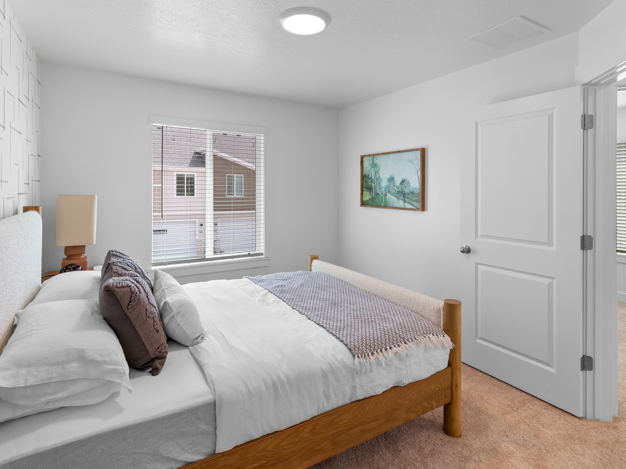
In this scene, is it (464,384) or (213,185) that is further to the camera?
(213,185)

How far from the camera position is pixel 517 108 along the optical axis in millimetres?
2544

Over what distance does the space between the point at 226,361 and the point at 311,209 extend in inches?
123

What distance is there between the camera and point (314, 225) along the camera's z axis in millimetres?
4520

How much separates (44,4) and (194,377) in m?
2.31

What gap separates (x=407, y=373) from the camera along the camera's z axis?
70.5 inches

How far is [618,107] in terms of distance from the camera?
459cm

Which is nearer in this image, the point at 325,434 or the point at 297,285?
the point at 325,434

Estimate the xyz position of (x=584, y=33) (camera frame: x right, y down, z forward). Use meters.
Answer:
(1.72, -1.28, 2.30)

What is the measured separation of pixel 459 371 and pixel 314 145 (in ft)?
10.4

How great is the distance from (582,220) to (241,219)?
308 centimetres

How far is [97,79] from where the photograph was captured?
3158mm

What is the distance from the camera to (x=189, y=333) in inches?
66.4

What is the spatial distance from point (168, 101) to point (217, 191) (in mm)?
992

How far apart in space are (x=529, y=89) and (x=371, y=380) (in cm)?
240

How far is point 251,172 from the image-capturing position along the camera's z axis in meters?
4.08

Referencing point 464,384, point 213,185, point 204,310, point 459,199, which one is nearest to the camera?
point 204,310

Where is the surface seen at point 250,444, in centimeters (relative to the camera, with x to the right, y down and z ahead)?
(-24, 81, 138)

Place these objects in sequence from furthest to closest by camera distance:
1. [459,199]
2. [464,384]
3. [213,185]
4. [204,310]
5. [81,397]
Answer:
[213,185] → [459,199] → [464,384] → [204,310] → [81,397]

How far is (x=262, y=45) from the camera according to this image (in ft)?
8.59

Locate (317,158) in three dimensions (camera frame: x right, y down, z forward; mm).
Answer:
(57, -955, 4501)

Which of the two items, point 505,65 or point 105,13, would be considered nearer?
point 105,13

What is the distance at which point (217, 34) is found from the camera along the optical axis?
2.43 meters
